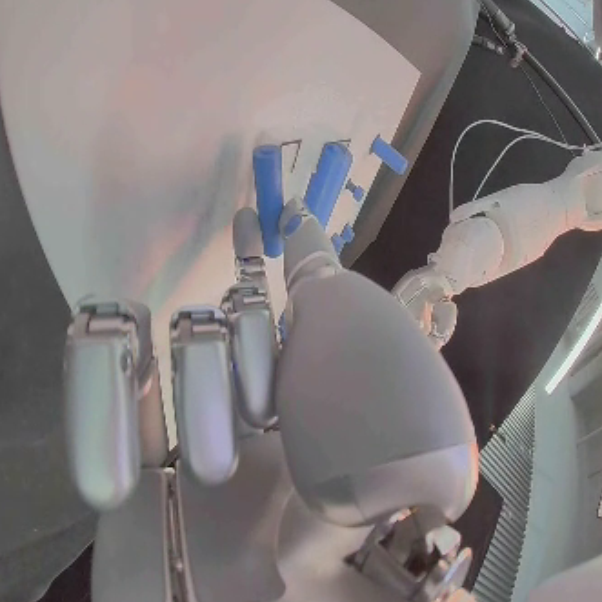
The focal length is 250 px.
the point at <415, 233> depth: 76.5 cm
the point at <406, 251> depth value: 80.7 cm
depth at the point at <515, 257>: 31.4 cm
